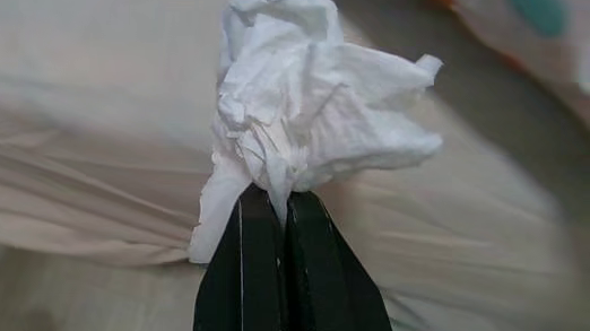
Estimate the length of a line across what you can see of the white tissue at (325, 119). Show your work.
Physical size ≈ 4.7 cm
Opposite edges: (217, 104), (438, 136)
Apparent size = √((438 - 217)² + (136 - 104)²) = 223 px
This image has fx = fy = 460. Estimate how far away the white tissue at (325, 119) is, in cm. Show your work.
Depth = focal length · physical size / apparent size = 460 · 4.7 / 223 = 9.7 cm
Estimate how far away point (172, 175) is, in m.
0.266
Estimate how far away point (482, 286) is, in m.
0.221
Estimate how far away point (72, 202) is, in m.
0.382
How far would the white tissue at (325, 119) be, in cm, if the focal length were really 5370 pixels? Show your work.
Depth = focal length · physical size / apparent size = 5370 · 4.7 / 223 = 113.2 cm
